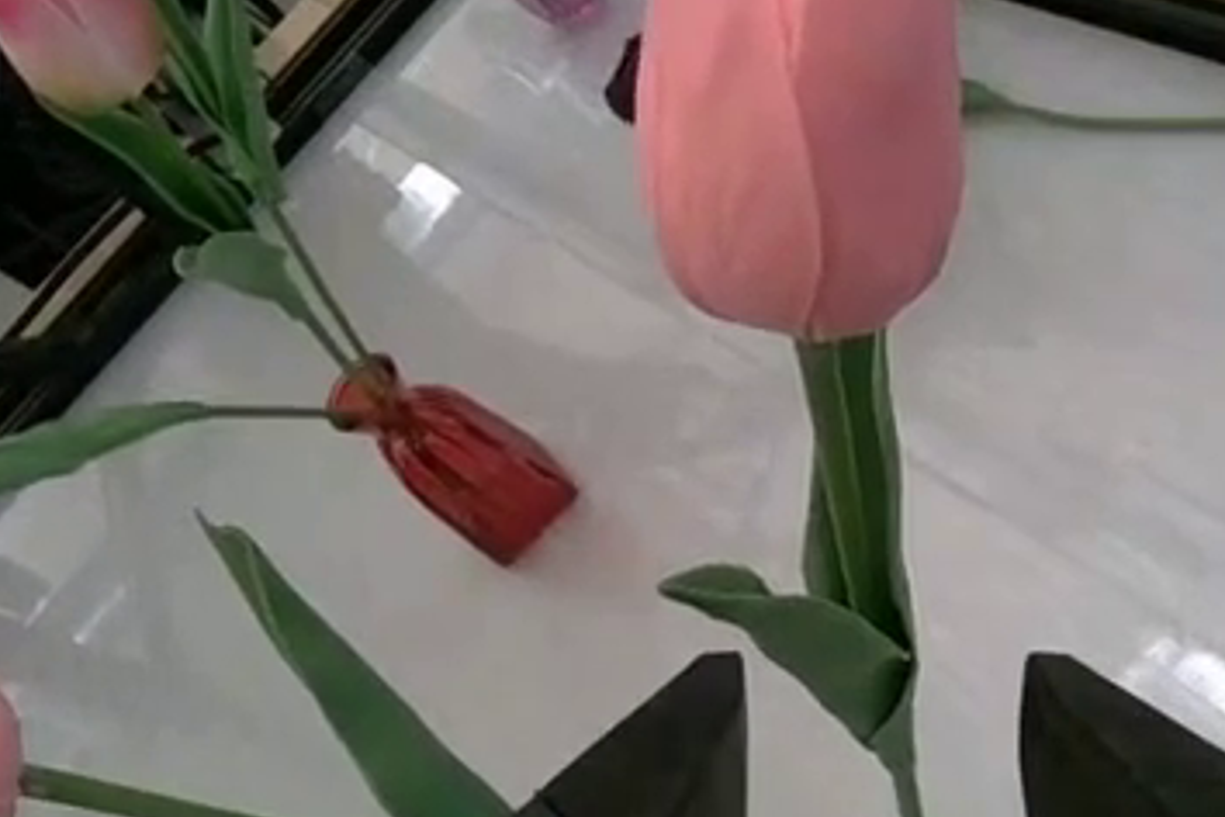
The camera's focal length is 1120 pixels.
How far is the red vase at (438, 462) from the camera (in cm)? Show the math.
Physical size ~ 5.0 cm
Endpoints: (414, 493), (483, 407)
Size in pixels = sqrt((483 - 414)**2 + (493 - 407)**2) = 110 px
Depth = focal length * physical size / size in pixels = 1120 * 5.0 / 110 = 50.9 cm
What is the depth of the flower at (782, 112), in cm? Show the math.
Physical size ~ 2.8 cm
Endpoints: (641, 112), (956, 112)
Size in pixels = 956 - 641 = 315 px
Depth = focal length * physical size / size in pixels = 1120 * 2.8 / 315 = 10.0 cm
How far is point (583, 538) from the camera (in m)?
0.530
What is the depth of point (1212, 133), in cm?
47.5
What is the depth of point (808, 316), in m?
0.107
